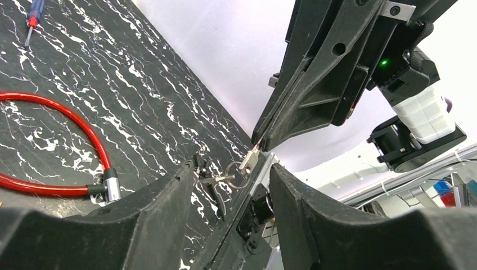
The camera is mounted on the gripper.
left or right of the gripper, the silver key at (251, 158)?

right

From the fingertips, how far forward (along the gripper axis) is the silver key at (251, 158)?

roughly 0.3 in

